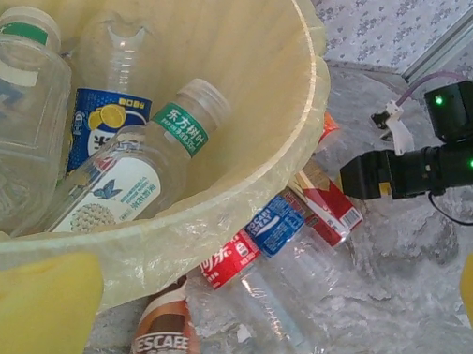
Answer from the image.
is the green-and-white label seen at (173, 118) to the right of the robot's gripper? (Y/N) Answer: N
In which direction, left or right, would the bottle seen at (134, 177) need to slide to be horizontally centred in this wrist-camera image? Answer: Right
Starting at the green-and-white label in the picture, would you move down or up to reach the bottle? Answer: Down
